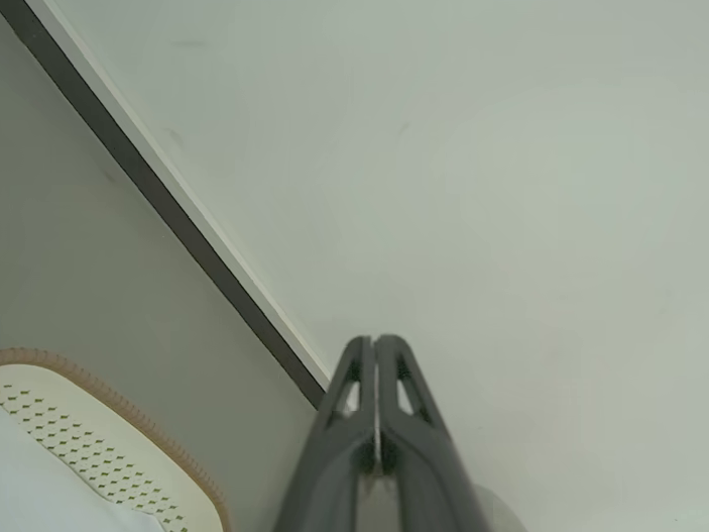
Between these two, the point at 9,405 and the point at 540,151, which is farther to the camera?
the point at 540,151

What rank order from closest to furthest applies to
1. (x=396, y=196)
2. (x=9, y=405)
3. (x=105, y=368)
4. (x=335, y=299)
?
(x=9, y=405) < (x=105, y=368) < (x=396, y=196) < (x=335, y=299)

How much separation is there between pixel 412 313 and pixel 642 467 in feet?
1.822

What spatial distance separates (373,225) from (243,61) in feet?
0.868

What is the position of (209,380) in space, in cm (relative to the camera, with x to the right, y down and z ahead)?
(-21.4, 16.8, 71.9)

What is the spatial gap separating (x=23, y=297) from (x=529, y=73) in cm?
61.0

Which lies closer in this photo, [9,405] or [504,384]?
[9,405]

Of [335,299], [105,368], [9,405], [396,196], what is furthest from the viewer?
[335,299]

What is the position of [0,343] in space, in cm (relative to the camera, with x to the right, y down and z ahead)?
(-35.1, 7.7, 48.3)

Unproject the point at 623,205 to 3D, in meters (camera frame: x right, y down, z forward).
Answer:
(0.349, -0.079, 0.637)

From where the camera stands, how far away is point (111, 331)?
0.603 metres

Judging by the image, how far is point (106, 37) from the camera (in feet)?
2.067

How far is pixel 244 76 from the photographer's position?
629mm

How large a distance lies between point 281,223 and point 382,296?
0.189 metres

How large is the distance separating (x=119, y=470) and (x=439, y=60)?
0.550 metres

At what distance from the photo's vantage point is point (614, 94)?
0.573 metres

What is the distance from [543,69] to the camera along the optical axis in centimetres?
57.2

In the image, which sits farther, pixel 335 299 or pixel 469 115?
pixel 335 299

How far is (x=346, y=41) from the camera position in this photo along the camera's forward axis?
23.24 inches

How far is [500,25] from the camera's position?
55.7 centimetres

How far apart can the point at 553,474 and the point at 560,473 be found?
0.014 meters

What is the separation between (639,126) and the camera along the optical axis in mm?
586

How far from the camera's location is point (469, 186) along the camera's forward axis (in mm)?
657
